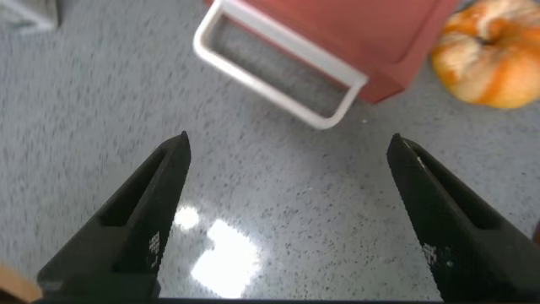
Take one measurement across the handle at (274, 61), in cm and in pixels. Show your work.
True size ≈ 14.9 cm
Edges: (203, 18), (349, 107)
Size in the image = √((349 - 203)² + (107 - 18)²) = 171 px
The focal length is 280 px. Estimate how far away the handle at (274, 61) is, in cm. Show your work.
Distance = focal length × true size / size in the image = 280 × 14.9 / 171 = 24.4 cm
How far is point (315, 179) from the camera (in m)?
0.281
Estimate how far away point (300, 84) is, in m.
0.282
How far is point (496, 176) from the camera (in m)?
0.278
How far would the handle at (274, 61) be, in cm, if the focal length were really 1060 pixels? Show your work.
Distance = focal length × true size / size in the image = 1060 × 14.9 / 171 = 92.4 cm
